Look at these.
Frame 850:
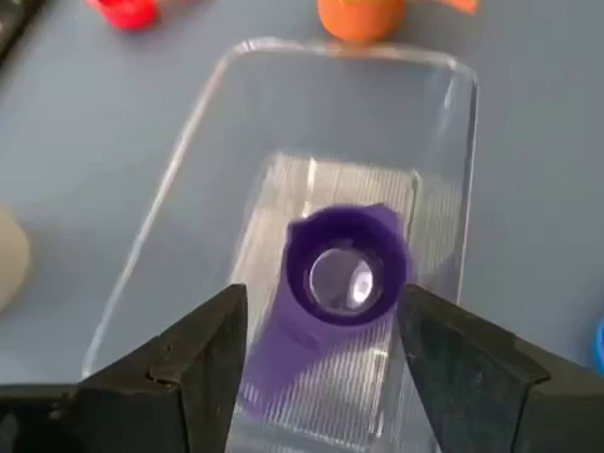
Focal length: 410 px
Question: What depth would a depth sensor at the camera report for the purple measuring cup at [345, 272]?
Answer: 27.7 centimeters.

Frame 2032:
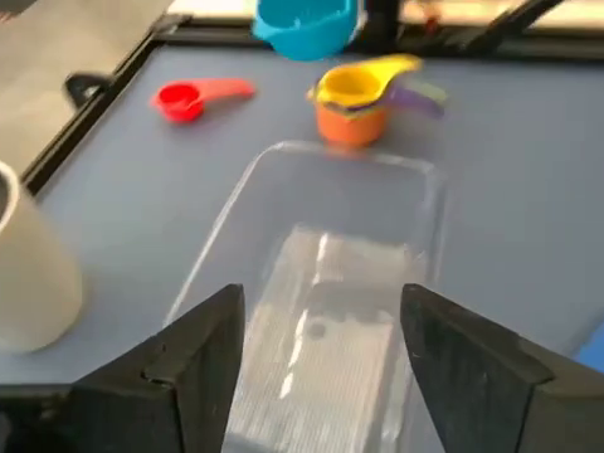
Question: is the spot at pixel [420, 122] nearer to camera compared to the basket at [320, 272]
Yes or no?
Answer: No.

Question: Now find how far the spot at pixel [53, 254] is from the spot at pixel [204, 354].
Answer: 32.4 centimeters.

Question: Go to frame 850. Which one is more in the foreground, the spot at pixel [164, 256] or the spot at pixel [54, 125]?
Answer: The spot at pixel [164, 256].

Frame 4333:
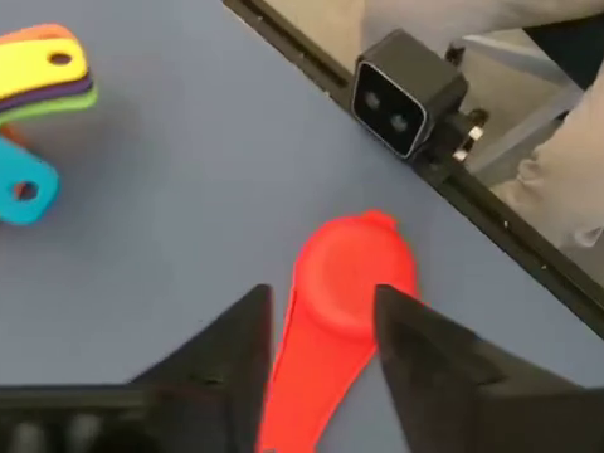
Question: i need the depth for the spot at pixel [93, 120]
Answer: 24.7 centimeters.

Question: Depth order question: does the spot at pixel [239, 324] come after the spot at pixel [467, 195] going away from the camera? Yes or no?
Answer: No.

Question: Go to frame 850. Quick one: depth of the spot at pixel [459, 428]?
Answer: 7.6 centimeters.

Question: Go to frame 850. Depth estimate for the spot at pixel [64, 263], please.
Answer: 31.4 centimeters.

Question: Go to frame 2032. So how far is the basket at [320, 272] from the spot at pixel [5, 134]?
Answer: 225.2 centimeters.

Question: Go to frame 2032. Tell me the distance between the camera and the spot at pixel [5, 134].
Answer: 197.6 centimeters.

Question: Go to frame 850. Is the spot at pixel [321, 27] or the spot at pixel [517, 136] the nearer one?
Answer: The spot at pixel [517, 136].

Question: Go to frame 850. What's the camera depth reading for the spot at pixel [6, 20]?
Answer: 43.9 centimeters.

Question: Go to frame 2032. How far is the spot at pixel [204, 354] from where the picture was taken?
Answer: 7.1 centimeters.

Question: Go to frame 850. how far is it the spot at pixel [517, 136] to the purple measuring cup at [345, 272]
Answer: 18.1 centimeters.

